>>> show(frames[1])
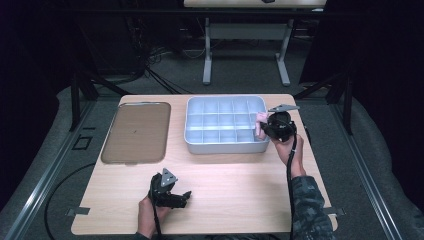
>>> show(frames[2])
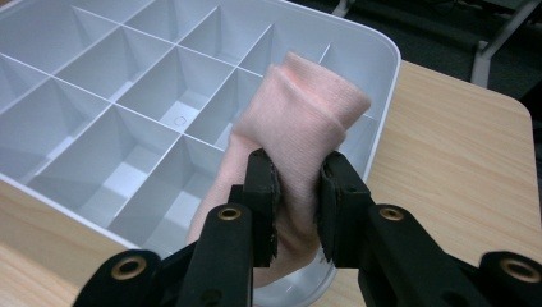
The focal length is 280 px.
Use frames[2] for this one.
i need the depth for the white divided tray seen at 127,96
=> Approx. 8.5 inches
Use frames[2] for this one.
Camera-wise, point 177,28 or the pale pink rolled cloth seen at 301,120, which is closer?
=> The pale pink rolled cloth seen at 301,120
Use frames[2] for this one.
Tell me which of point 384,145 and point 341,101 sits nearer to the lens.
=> Point 341,101
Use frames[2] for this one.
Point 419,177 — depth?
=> Approx. 10.3 inches
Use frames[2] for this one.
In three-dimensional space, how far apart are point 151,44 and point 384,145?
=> Approx. 9.7 inches
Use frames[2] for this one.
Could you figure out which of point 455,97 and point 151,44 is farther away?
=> Point 455,97
